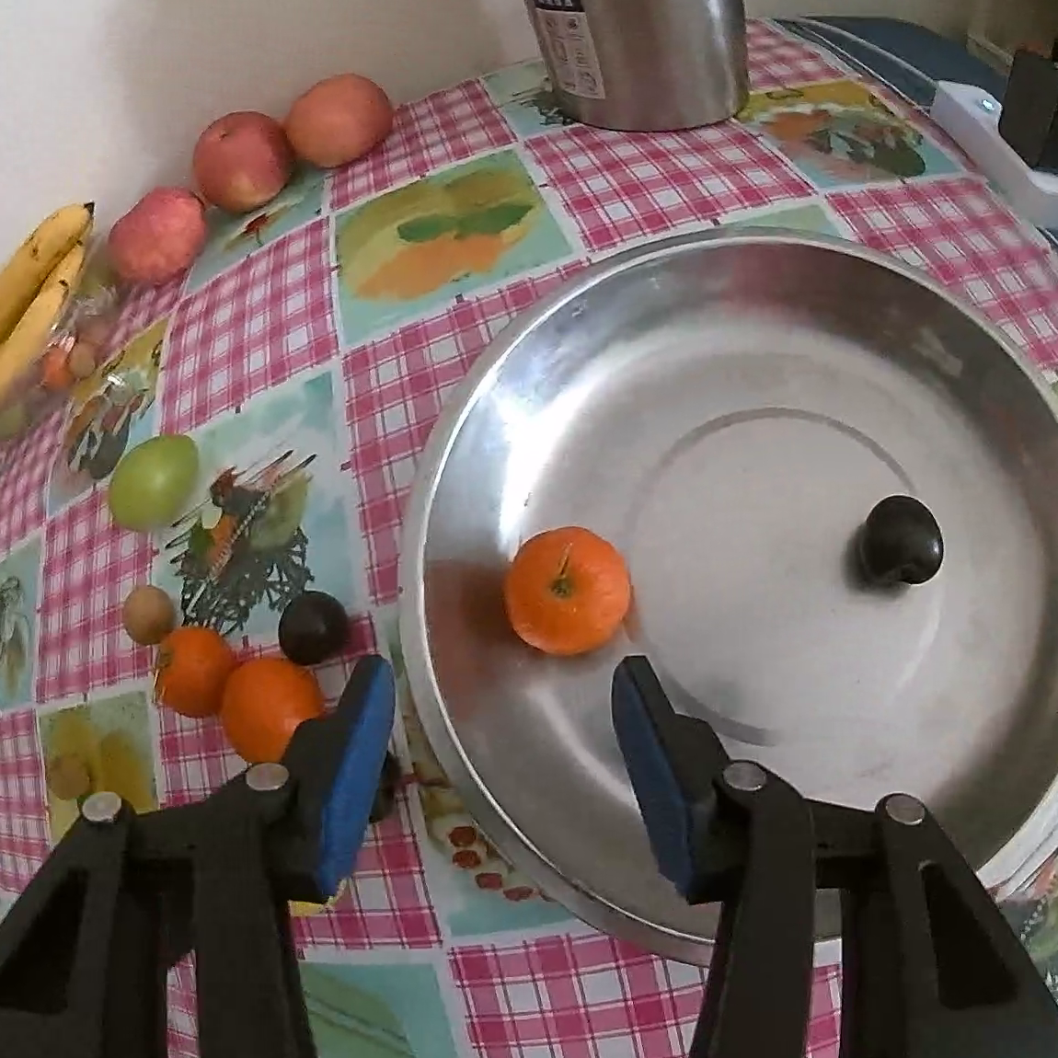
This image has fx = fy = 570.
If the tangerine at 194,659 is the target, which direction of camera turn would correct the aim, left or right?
left

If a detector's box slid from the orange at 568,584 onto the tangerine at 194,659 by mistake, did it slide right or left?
left

